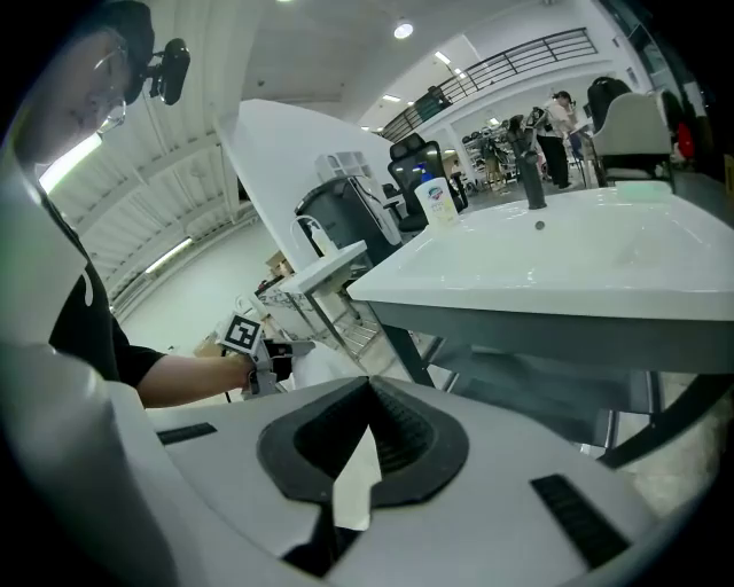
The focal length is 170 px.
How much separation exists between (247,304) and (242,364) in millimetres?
4707

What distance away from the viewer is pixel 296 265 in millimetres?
1591

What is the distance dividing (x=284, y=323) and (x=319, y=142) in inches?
120.47

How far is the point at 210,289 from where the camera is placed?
337.9 centimetres

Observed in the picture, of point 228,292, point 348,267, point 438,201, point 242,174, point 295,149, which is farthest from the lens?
point 228,292

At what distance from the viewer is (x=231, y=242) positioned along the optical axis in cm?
368.1

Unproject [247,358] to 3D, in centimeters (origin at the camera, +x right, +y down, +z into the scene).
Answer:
(-22.9, 12.5, 27.2)

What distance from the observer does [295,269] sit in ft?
5.514

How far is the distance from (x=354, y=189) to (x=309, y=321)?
4.054 ft

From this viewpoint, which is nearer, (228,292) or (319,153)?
(319,153)

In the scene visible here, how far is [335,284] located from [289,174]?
2276 millimetres

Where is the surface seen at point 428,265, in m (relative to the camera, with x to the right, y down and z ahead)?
(0.113, -0.051, 0.322)

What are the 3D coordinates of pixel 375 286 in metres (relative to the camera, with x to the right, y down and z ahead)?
(0.011, -0.011, 0.331)

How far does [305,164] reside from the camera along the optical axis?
2.308 metres

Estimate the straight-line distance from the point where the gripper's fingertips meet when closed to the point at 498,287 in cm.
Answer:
15.5

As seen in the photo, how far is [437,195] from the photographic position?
42.3cm

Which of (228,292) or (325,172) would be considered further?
(228,292)

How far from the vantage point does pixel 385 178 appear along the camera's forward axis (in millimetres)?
3317

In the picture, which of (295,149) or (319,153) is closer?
(295,149)

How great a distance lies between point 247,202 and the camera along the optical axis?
10.024 feet

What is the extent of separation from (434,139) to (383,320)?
21.934ft

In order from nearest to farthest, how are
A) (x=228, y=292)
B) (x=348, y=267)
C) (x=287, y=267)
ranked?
(x=348, y=267) < (x=287, y=267) < (x=228, y=292)

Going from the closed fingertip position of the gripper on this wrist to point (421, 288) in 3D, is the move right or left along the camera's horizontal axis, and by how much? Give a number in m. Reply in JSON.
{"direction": "right", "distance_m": 0.079}

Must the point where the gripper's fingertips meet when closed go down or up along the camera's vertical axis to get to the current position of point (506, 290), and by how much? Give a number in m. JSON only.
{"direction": "up", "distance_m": 0.054}

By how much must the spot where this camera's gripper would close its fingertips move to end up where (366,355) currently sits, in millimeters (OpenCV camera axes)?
(-20, 476, 1261)

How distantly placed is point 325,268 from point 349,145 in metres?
3.391

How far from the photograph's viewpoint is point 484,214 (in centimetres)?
39.9
